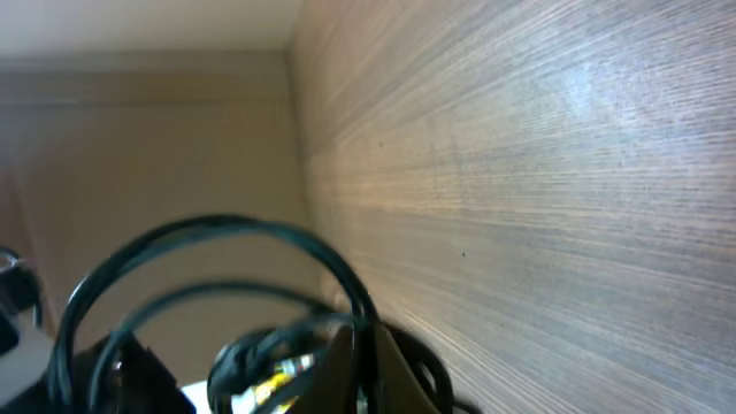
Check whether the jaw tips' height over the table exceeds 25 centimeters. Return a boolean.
false
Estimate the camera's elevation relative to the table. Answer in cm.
20.3 centimeters
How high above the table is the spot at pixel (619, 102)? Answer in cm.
0.0 centimeters
